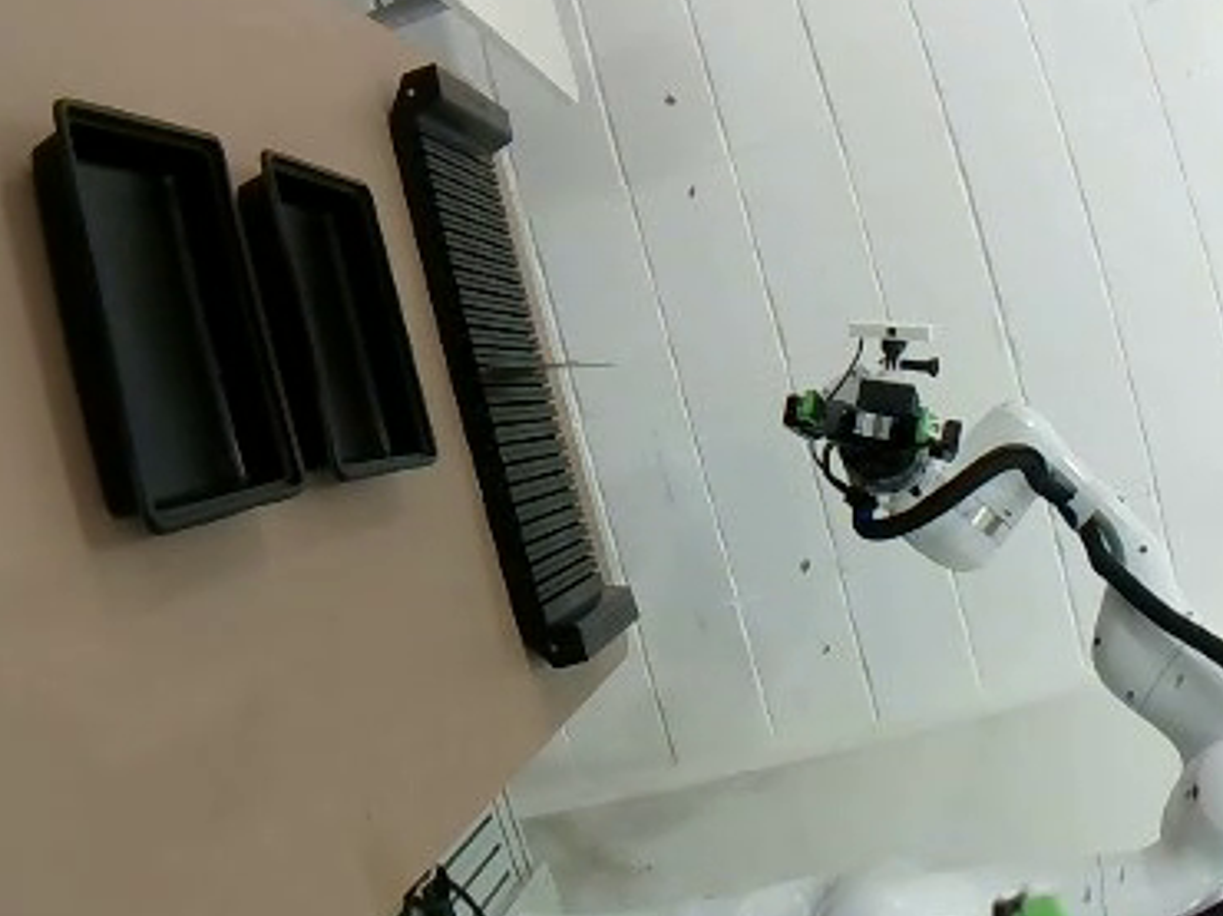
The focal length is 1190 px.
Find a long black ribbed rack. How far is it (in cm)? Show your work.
Location: (573, 613)
Opposite edges: (431, 66), (586, 658)
Apparent size = √((586 - 431)² + (658 - 66)²) = 612 px
True size ≈ 47.8 cm
Depth = focal length × true size / apparent size = 1190 × 47.8 / 612 = 92.9 cm
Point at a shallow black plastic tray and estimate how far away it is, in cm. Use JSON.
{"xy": [150, 266], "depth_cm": 51.5}
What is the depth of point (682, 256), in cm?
205.1
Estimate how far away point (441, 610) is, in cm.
77.0
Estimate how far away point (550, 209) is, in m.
2.084
